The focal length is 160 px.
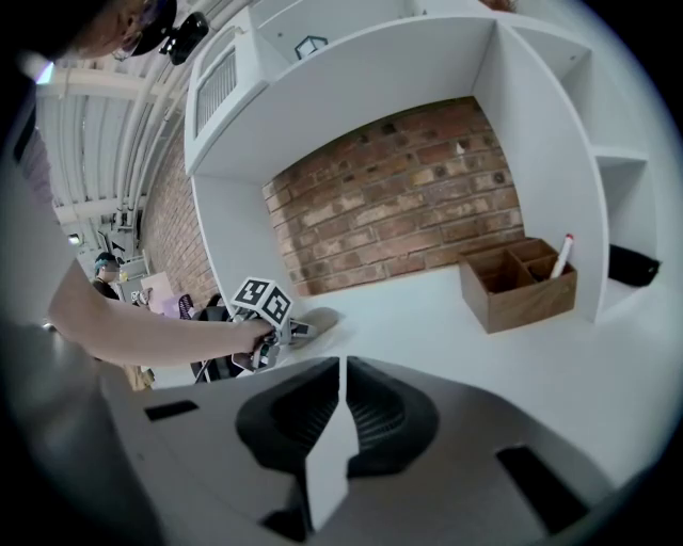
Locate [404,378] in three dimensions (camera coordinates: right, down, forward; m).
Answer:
(0.032, 0.053, 0.071)

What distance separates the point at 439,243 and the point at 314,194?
42.2 centimetres

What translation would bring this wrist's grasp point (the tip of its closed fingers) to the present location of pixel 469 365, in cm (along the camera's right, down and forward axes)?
(18.7, 7.8, 7.0)

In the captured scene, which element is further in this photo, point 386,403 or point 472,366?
point 472,366

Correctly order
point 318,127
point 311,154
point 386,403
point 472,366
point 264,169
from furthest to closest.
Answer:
point 311,154, point 264,169, point 318,127, point 472,366, point 386,403

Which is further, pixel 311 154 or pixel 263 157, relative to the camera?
pixel 311 154

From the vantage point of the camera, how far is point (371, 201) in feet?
1.49

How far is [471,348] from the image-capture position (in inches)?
7.97

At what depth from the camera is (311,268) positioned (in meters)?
0.58

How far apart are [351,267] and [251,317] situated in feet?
1.12

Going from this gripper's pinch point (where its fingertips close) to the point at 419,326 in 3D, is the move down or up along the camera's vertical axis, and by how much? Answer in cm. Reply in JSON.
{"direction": "down", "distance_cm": 6.1}

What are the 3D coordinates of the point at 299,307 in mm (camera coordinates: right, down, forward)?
(-149, 119, 544)

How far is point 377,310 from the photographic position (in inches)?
17.34

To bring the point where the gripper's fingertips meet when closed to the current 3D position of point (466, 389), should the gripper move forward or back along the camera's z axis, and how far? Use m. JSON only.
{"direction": "back", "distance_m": 0.056}

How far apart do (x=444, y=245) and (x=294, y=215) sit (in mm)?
504

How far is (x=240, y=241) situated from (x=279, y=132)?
0.948 ft

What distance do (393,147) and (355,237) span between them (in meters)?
0.29

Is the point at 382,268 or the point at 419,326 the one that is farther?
the point at 382,268

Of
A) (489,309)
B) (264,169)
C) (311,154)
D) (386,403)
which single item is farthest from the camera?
(311,154)

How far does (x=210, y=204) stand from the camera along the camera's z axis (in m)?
0.32

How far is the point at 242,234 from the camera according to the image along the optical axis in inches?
15.78

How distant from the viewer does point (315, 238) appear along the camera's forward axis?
1.792 feet

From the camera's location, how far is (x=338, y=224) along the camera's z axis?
1.661 feet

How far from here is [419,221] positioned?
42.3 centimetres

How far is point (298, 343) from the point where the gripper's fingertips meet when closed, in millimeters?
349

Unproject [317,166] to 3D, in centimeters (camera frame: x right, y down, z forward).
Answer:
(-8.2, -35.3, 47.4)

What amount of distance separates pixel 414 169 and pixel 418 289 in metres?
0.34
